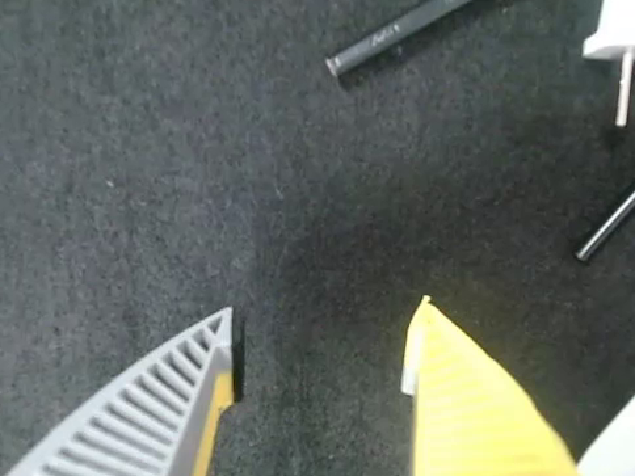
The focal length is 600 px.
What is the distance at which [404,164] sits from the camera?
0.448 ft

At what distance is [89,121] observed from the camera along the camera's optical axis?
0.439ft

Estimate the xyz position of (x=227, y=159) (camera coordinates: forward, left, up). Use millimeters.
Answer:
(136, 21, 18)

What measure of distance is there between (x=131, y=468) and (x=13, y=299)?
77 millimetres

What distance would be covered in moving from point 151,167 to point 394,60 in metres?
0.06

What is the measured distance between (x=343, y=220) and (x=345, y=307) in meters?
0.02

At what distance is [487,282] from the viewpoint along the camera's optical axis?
0.461 ft

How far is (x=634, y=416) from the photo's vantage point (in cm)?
13.7

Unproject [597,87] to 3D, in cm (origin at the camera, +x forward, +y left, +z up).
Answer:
(13.5, -6.0, 3.3)

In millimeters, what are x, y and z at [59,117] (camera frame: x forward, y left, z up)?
(134, 59, 28)

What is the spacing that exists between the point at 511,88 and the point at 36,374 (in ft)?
0.42

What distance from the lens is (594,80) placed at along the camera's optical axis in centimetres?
13.5

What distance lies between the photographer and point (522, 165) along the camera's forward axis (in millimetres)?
137

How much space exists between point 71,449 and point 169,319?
0.06 metres

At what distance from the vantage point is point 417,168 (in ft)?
0.45

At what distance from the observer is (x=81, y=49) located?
13.2 centimetres

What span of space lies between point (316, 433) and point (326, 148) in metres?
0.07

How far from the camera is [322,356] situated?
142 millimetres
